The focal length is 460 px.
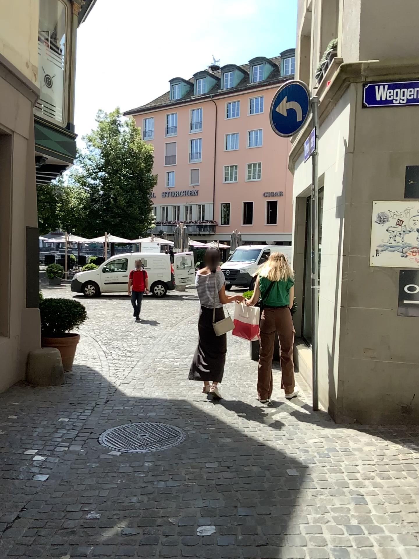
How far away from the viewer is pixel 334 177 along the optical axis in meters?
4.25

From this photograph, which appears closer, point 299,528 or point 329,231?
point 299,528

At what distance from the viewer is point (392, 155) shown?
13.1 feet

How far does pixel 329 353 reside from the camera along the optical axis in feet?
14.3

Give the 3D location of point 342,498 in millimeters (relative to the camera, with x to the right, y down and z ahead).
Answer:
(787, 1309, 2760)

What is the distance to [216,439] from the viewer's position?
380 cm

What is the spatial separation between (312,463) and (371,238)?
1.99 meters

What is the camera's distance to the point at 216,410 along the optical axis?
4621mm

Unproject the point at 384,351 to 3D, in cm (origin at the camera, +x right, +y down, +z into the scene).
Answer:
(154, 65, 411)

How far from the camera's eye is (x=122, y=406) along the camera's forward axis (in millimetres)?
4734

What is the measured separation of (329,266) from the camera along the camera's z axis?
4305 millimetres

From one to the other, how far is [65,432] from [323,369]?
2431mm

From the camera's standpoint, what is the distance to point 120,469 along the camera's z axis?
3223 millimetres

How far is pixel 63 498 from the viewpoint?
111 inches

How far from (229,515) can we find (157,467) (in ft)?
2.67

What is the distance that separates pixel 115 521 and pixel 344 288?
2.69 metres

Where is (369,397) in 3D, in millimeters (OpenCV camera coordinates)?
(1422, 1072, 4160)

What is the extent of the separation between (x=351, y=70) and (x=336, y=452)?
3.23 meters

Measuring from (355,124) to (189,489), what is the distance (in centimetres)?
323
